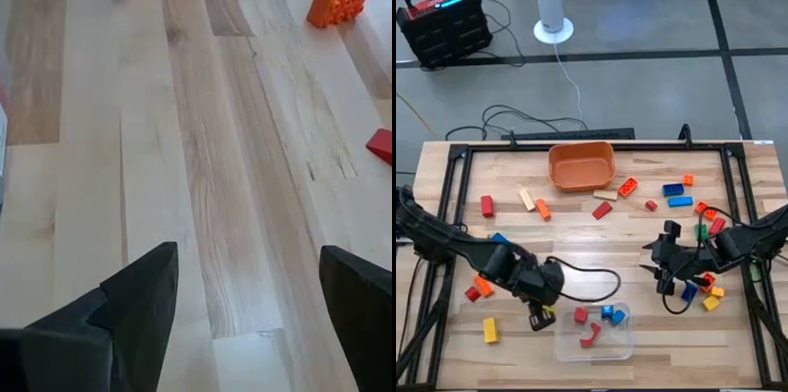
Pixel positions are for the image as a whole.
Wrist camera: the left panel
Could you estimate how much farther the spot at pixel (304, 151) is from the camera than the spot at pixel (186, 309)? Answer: 6.5 cm
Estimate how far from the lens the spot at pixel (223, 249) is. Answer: 22.8 cm
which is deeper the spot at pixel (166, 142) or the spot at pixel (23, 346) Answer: The spot at pixel (166, 142)
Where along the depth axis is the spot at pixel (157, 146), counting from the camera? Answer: 26.4 cm
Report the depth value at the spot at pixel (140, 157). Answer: 25.8 cm
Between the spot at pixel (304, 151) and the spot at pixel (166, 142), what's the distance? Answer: 10.7 cm
